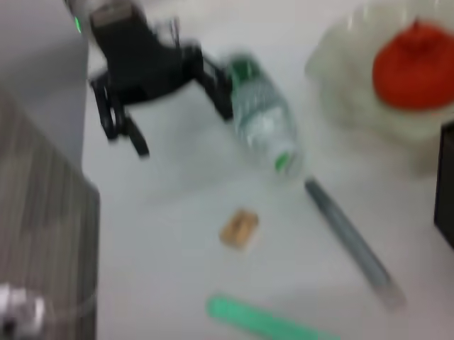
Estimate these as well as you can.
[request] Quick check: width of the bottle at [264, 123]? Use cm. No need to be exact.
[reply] 6 cm
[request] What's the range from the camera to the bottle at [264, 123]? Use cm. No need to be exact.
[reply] 39 cm
